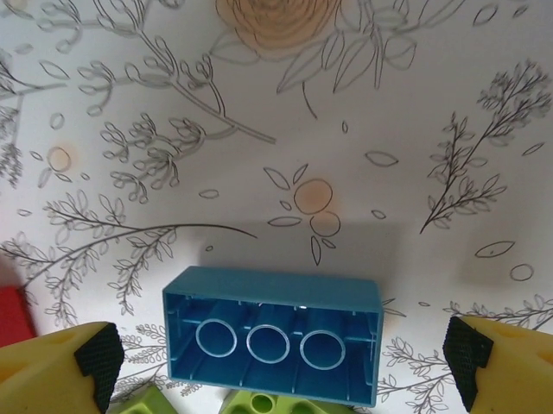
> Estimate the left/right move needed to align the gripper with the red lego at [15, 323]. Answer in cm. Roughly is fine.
left by 11
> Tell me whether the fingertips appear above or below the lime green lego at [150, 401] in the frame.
Above
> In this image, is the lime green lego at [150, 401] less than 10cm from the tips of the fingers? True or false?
True
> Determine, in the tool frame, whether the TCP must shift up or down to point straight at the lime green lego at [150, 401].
down
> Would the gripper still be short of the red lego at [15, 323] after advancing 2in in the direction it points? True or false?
False
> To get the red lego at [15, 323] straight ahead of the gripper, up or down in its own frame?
down
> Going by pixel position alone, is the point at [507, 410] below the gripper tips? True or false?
True
